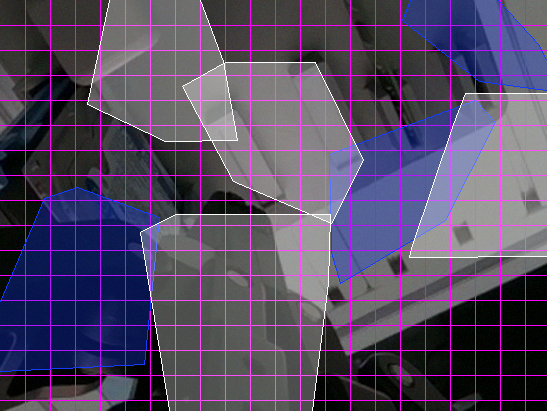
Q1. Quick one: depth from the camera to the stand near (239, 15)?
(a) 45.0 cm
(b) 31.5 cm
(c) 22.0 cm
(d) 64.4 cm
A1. b

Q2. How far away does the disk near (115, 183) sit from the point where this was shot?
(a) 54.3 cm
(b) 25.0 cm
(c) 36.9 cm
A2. b

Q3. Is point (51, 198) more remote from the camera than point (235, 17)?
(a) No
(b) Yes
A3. a

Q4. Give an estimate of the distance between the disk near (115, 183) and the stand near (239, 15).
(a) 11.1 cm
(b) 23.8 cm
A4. a

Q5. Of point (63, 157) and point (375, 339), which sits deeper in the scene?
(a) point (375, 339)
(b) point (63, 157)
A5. a

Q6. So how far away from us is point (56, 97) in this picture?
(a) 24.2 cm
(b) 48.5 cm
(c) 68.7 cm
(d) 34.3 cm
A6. a

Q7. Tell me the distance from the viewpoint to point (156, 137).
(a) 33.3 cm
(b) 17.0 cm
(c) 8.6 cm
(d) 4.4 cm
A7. a

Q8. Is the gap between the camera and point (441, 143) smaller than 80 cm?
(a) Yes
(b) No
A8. a

